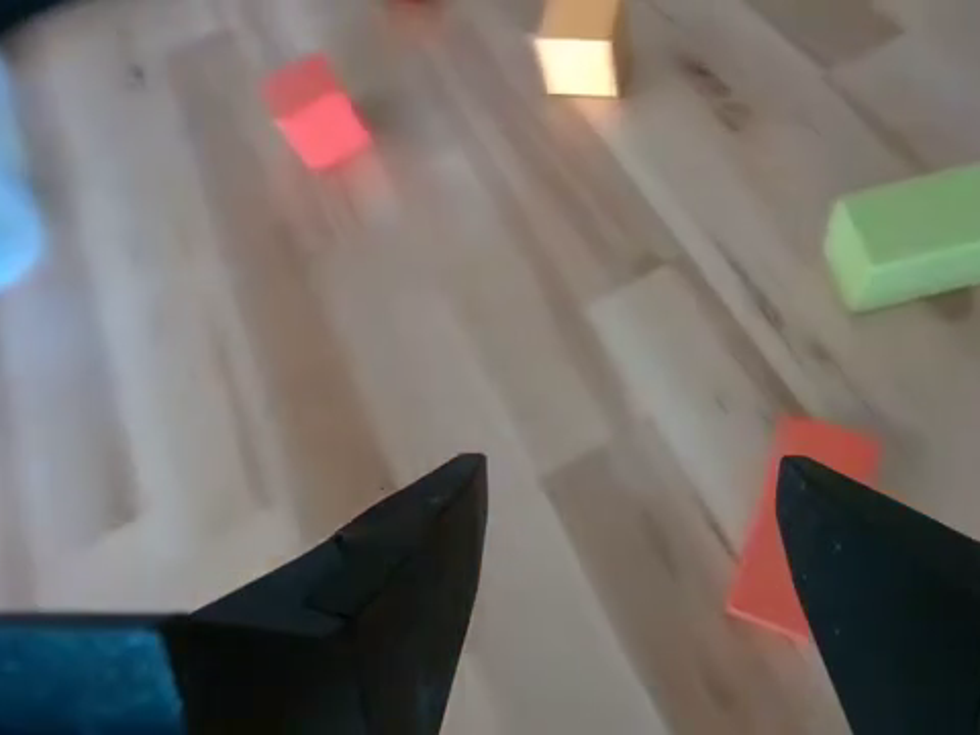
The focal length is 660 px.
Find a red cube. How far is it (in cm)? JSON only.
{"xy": [315, 113], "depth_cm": 27.5}
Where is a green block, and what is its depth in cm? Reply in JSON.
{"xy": [942, 229], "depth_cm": 20.1}
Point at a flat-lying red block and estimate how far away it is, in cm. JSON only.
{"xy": [766, 570], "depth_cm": 18.6}
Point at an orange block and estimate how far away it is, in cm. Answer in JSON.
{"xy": [578, 52], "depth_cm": 26.6}
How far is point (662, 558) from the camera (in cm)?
20.4
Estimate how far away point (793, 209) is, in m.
0.247
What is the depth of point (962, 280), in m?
0.215
